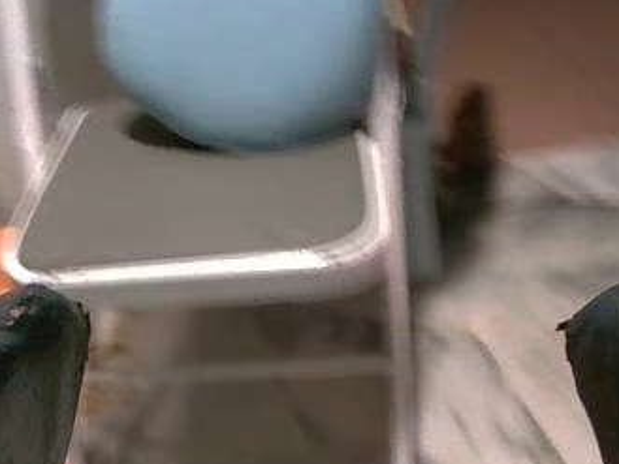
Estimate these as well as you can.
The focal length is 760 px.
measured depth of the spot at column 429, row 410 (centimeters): 103.3
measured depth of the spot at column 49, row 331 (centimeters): 8.4
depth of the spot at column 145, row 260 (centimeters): 71.5
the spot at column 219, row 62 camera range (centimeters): 82.2
